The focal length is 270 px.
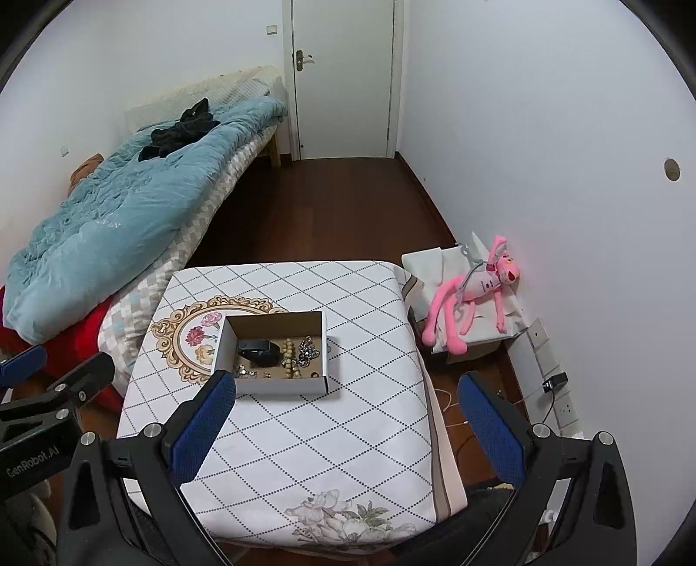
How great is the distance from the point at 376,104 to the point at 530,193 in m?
1.784

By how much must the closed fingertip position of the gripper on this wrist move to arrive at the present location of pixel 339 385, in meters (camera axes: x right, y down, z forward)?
(-0.010, 0.114, 0.305)

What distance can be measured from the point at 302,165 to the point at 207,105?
1000 mm

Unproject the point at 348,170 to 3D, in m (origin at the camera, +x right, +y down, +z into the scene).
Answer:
(0.023, -1.021, 2.028)

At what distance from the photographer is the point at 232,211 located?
1.621 meters

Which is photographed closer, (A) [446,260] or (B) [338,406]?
(B) [338,406]

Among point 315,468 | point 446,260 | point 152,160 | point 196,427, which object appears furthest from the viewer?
point 152,160

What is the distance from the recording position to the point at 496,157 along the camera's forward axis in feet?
2.582

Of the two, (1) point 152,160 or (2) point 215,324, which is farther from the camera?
(1) point 152,160

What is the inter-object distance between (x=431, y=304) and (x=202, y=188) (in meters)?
0.876

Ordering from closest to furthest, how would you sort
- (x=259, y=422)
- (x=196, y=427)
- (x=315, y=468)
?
(x=196, y=427), (x=315, y=468), (x=259, y=422)

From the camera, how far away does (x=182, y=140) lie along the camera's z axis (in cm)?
116.7

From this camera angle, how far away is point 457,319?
807mm

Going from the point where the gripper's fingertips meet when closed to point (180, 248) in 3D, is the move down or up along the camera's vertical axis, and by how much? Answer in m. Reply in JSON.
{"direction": "up", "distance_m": 0.181}

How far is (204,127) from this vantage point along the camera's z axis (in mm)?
1216

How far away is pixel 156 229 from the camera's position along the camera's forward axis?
587mm

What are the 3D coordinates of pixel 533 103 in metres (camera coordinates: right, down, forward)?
(0.569, -0.581, 0.496)

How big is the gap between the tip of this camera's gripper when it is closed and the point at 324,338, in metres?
0.286

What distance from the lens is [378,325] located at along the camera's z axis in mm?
515

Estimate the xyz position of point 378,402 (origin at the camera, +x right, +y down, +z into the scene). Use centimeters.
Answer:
(5.4, 17.3, 41.4)

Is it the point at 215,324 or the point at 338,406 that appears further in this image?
the point at 215,324

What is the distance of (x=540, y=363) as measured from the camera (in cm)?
65.7

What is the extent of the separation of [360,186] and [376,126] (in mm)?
726

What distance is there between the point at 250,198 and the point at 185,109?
1061 mm

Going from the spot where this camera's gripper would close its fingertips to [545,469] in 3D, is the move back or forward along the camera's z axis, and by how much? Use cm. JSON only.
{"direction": "back", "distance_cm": 8.3}

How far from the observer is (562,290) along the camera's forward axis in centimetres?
56.2

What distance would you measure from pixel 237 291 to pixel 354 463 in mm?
430
